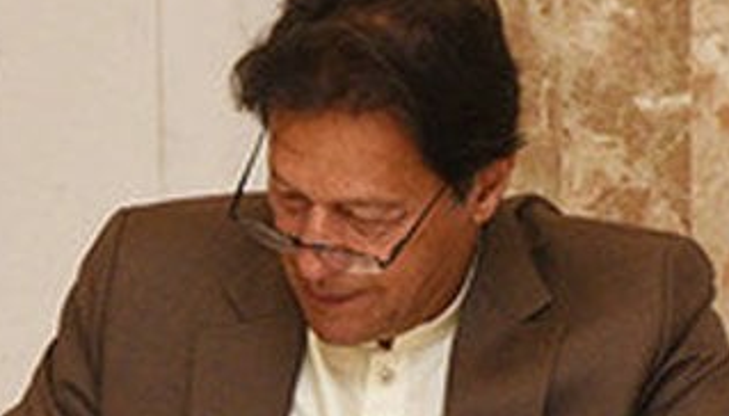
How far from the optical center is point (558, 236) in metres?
5.16

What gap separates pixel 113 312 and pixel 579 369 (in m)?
0.53

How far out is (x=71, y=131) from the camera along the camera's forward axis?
25.2 ft

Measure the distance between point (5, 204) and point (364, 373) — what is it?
256 cm

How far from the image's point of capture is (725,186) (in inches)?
308

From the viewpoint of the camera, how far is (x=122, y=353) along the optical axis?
16.2ft

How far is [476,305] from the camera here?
4937 mm

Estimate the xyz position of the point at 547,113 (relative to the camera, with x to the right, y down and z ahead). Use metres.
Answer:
(0.33, -0.17, 8.10)

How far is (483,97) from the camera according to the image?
4.72 m

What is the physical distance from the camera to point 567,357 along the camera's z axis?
490 centimetres

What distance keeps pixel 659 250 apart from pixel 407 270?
0.49 m

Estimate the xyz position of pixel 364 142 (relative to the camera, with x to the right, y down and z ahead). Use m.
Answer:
(0.00, -0.07, 4.58)

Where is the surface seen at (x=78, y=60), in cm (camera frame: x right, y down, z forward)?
(-49, -25, 770)

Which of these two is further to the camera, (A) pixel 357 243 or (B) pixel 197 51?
(B) pixel 197 51

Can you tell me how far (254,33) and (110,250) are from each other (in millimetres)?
3199

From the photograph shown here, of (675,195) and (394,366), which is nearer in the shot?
(394,366)

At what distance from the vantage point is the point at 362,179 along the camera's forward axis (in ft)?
15.0

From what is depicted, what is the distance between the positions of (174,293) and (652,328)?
542 millimetres

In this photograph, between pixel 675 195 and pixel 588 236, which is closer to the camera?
pixel 588 236

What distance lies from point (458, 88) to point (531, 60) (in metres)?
3.49

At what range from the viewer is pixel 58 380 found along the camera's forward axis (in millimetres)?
4966
